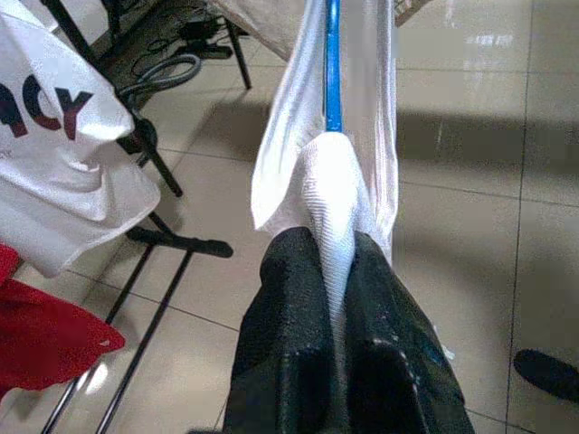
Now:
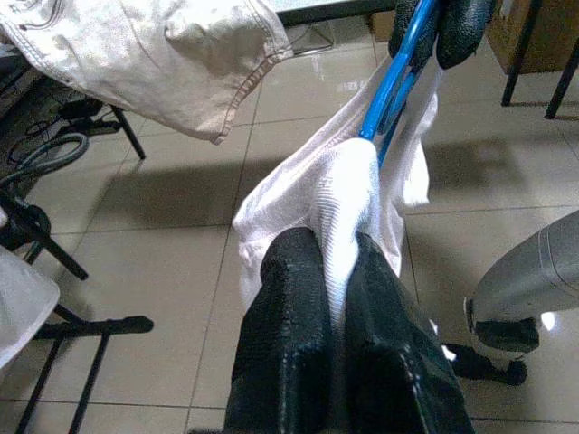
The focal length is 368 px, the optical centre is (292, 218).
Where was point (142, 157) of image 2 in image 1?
[248, 87]
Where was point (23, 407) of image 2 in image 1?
[118, 294]
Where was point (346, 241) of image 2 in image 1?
moved
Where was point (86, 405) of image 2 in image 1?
[165, 307]
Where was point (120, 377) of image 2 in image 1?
[197, 292]
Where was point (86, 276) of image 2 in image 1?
[181, 193]
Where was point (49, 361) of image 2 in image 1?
[141, 261]
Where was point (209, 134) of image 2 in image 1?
hidden
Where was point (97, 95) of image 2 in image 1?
[222, 11]
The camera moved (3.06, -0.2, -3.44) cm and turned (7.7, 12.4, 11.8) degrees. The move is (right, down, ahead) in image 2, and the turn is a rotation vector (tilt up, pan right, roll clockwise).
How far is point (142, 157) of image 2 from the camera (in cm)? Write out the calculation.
Match in image 1: (248, 87)
Lens distortion: small
Corrected for the turn = (248, 87) rotated by (-7.7, -12.4, -11.8) degrees = (145, 155)
Shift in x = 145 - 142 = 3 px, too small to triangulate
Depth by eye ≈ 151.6 cm
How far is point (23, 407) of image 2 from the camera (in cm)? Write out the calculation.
Match in image 1: (118, 294)
Lens distortion: small
Corrected for the turn = (118, 294) rotated by (-7.7, -12.4, -11.8) degrees = (26, 413)
Shift in y = 413 - 407 = 6 px, too small to triangulate
Depth by eye ≈ 95.1 cm
